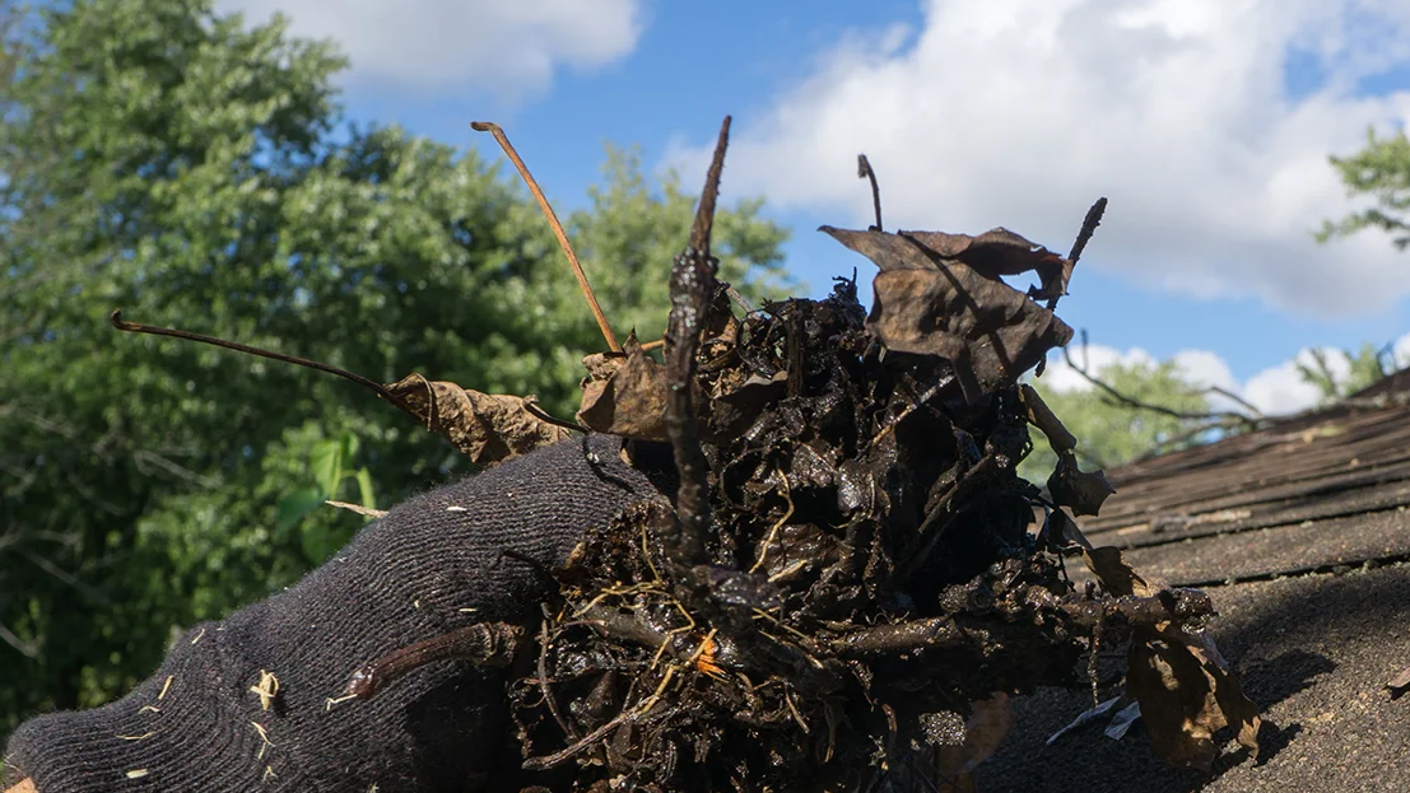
Q: Can you measure the dry leaf at (961, 251) to the pile of wet leaves at (805, 612)?
A: ~9.3 centimeters
Q: Quick one: depth of the thin stick at (683, 363)?
A: ~45.5 centimeters
Q: Depth to the pile of wet leaves, please.
A: ~48.8 centimeters
Q: In this picture, how far from the camera is the dry leaf at (961, 251)?
A: ~51.4 centimeters
